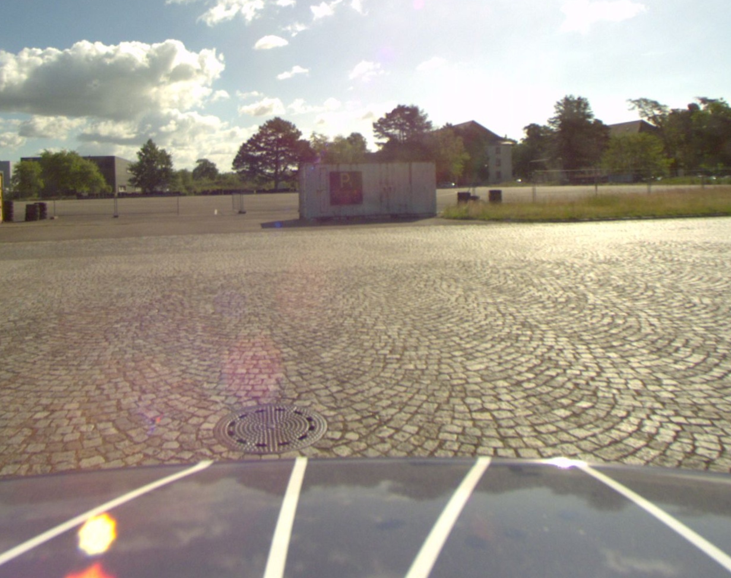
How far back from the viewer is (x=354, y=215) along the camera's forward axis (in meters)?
24.3

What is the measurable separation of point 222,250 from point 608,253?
906 centimetres

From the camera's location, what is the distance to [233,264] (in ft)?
38.2

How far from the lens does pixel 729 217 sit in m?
24.0

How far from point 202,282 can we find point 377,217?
15901mm

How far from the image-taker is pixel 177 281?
955cm

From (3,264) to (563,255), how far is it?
12.8m

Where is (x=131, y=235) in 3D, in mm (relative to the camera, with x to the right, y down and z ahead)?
(-8728, -1916, 19110)

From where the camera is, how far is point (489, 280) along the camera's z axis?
9496mm

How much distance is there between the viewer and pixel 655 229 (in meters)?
18.6

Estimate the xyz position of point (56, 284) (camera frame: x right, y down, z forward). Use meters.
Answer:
(-5.64, -0.06, 9.38)

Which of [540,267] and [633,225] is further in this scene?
[633,225]

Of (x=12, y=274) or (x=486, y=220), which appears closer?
(x=12, y=274)

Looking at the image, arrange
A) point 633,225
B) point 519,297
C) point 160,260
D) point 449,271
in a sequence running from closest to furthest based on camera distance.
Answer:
1. point 519,297
2. point 449,271
3. point 160,260
4. point 633,225

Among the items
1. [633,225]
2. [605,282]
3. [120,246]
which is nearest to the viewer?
[605,282]

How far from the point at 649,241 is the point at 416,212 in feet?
36.6

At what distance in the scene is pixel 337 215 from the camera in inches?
949

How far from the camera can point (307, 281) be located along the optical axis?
9.48m

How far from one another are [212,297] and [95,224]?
767 inches

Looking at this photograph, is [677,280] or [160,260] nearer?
[677,280]

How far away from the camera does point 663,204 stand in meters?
26.9

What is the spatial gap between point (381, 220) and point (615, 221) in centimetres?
934

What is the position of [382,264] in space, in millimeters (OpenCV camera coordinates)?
(293, -547, 11444)
